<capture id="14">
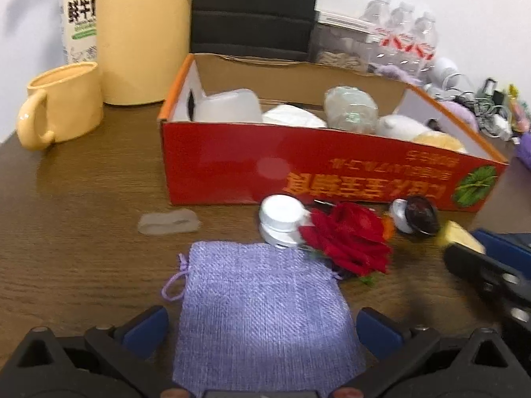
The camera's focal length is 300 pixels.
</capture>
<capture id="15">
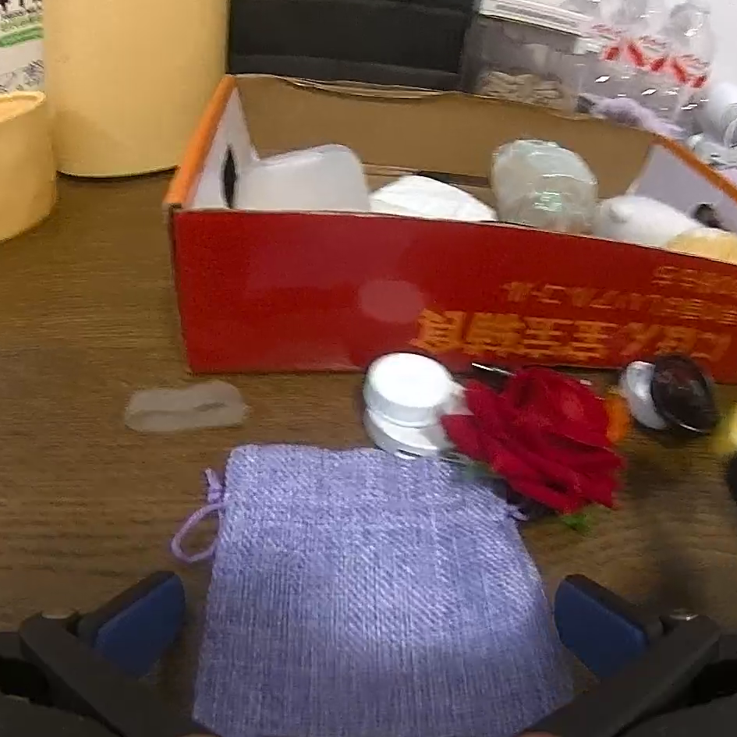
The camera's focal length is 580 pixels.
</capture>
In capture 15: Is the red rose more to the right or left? Right
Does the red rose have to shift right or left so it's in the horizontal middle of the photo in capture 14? Left
